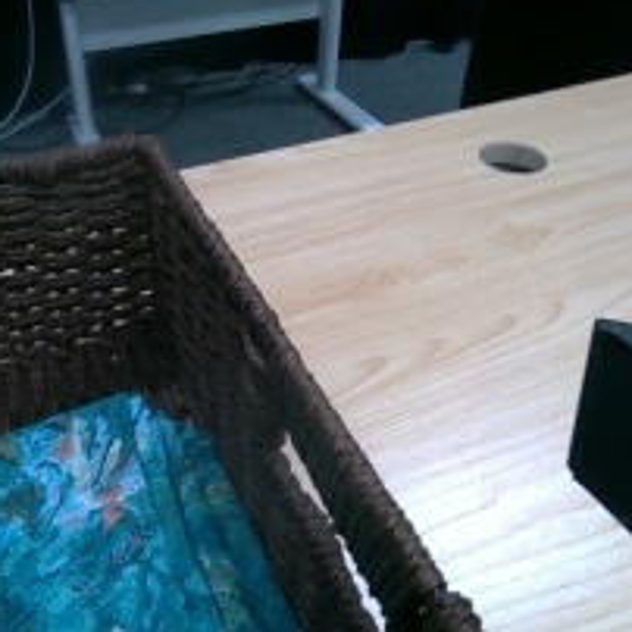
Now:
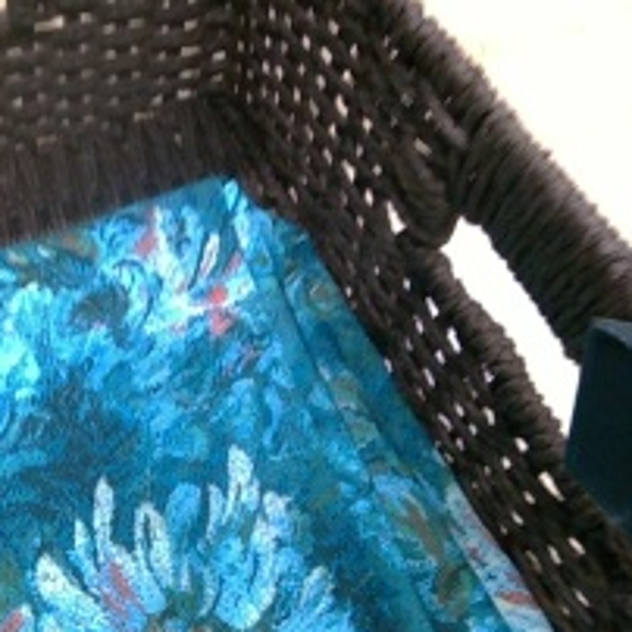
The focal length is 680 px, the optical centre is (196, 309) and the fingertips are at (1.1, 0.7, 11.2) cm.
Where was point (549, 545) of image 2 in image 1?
out of view
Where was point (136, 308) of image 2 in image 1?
[49, 503]
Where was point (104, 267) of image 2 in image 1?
[27, 468]
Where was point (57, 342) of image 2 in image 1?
out of view
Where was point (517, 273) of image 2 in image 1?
[306, 467]
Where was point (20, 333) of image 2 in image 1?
out of view
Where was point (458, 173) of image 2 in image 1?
[265, 389]
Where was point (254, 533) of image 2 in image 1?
out of view
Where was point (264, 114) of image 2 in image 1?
[176, 339]
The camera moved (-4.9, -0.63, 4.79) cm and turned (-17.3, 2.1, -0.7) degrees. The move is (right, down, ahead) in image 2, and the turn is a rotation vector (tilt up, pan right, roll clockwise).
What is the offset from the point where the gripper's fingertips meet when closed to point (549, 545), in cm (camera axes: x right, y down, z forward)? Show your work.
Match in image 1: out of view, so can't triangulate
Estimated depth ~ 17.6 cm
Right of the camera = (x - centre x) * depth / focal length = (549 - 196) * 17.6 / 680 = 9.1 cm
Down from the camera = (y - centre y) * depth / focal length = (545 - 309) * 17.6 / 680 = 6.1 cm
From the fingertips = (right, down, depth) - fingertips = (9.1, 6.1, 17.6) - (1.1, 0.7, 11.2) = (8.0, 5.4, 6.4) cm
Would closing now pinch that exact spot? no
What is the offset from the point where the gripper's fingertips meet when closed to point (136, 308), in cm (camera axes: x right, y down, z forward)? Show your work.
Match in image 1: (49, 503)
Lens distortion: small
Corrected for the turn = (49, 503) rotated by (17.3, -2.1, 0.7) degrees = (28, 291)
Parallax in x = 28 - 136 = -108 px
Pixels from centre = 28 - 196 = -168 px
Depth = (focal length * move right - pixels from centre * move ahead) / parallax = (680 * (-4.9) - (-168) * 4.79) / (-108) = (-3332 - (-804.72)) / (-108) = -2527.28 / (-108) = 23.4 cm
Right of the camera = (x - centre x) * depth / focal length = (136 - 196) * 23.4 / 680 = -2.1 cm
Down from the camera = (y - centre y) * depth / focal length = (308 - 309) * 23.4 / 680 = 0.0 cm
From the fingertips = (right, down, depth) - fingertips = (-2.1, 0.0, 23.4) - (1.1, 0.7, 11.2) = (-3.2, -0.7, 12.2) cm
Would closing now pinch that exact spot? no
